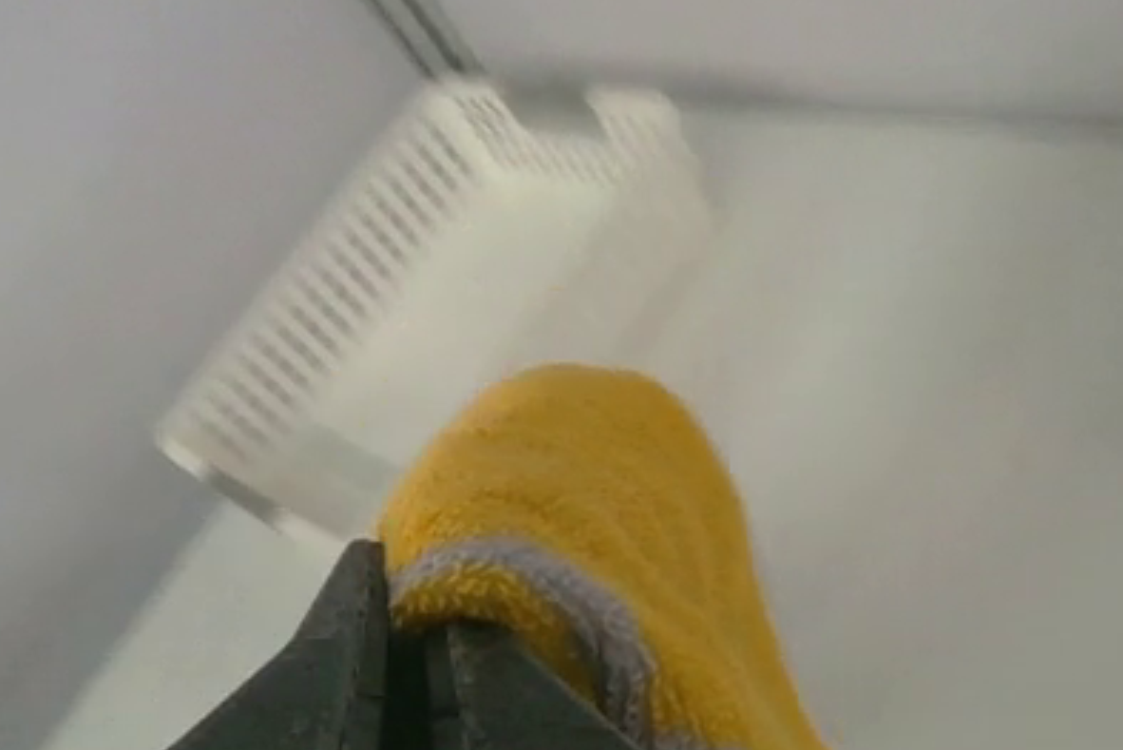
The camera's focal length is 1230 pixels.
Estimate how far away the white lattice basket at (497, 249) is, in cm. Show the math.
True size ≈ 32.5 cm
Opposite edges: (289, 525), (629, 93)
Size in pixels = √((629 - 289)² + (525 - 93)²) = 550 px
Depth = focal length · true size / size in pixels = 1230 · 32.5 / 550 = 72.7 cm
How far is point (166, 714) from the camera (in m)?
0.75
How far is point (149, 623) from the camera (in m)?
0.81
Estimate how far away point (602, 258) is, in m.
0.65
